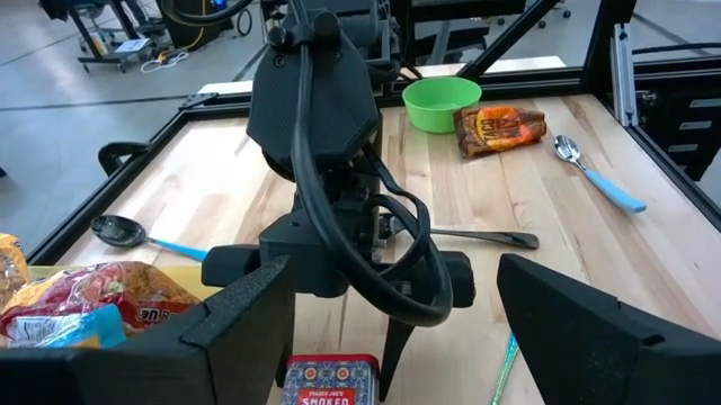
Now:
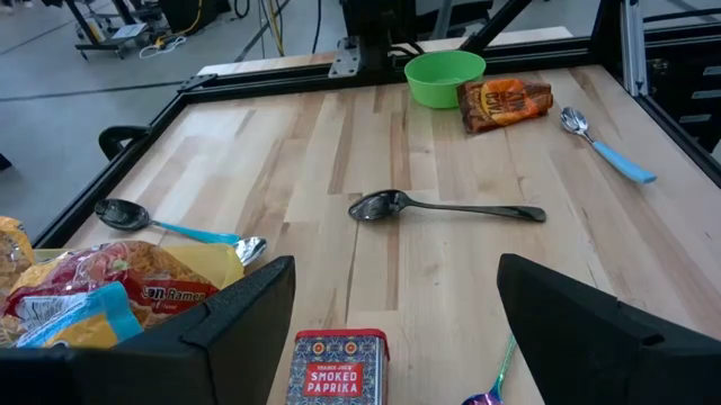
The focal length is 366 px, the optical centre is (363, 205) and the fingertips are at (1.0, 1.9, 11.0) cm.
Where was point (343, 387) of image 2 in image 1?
out of view
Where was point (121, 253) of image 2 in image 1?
[117, 274]
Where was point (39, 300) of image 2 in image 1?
[32, 321]
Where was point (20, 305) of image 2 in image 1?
[12, 325]
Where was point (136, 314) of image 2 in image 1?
[129, 336]
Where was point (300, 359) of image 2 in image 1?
[291, 384]
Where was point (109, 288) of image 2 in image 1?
[104, 311]
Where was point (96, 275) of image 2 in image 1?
[91, 296]
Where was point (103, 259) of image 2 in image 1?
[98, 280]
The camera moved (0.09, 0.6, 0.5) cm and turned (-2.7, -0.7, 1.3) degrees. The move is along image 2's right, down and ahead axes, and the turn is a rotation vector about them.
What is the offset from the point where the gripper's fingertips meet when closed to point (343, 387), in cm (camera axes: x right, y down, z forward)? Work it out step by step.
In image 1: out of view, so can't triangulate
Estimated depth ≈ 22.5 cm
Right of the camera = (x - centre x) × depth / focal length = (343 - 363) × 22.5 / 366 = -1.2 cm
Down from the camera = (y - centre y) × depth / focal length = (387 - 205) × 22.5 / 366 = 11.2 cm
From the fingertips = (right, down, depth) - fingertips = (-1.2, 11.2, 22.5) - (1.0, 1.9, 11.0) = (-2.2, 9.3, 11.5) cm
Would the fingertips close on that exact spot? no
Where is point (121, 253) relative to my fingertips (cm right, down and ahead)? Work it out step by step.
In image 1: (117, 274)
Lens distortion: small
Corrected for the turn = (117, 274) rotated by (2.7, 0.7, -1.3) degrees = (127, 261)
Parallax in y = 261 - 253 = 8 px, too small to triangulate
Estimated depth ≈ 24.4 cm
Right of the camera ≈ -16.4 cm
Down from the camera ≈ 3.2 cm
From the fingertips = (right, down, depth) - fingertips = (-16.4, 3.2, 24.4) - (1.0, 1.9, 11.0) = (-17.4, 1.3, 13.4) cm
Would the fingertips close on that exact spot? no
